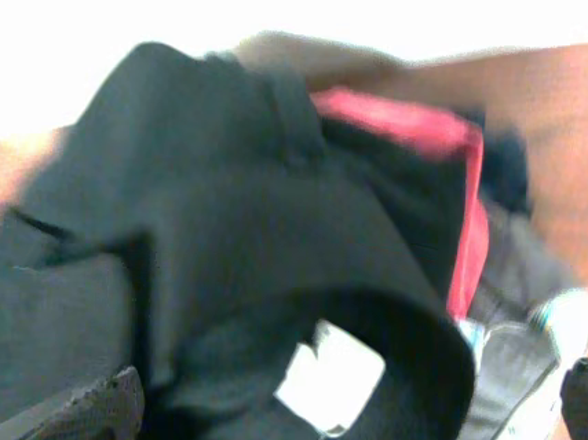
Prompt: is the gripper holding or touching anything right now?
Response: nothing that i can clearly see

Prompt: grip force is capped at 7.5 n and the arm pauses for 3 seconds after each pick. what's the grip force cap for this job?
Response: the grip force is capped at 7.5 n.

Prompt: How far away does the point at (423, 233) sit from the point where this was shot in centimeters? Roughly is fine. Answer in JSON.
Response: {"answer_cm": 20}

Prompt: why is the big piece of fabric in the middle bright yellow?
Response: it isn't yellow, it's a dark, nearly black colour.

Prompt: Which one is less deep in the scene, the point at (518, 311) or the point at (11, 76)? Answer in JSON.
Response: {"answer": "point at (518, 311)"}

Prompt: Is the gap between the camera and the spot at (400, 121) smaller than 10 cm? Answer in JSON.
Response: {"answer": false}

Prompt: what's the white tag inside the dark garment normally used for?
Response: it normally shows things like the brand, size or washing instructions.

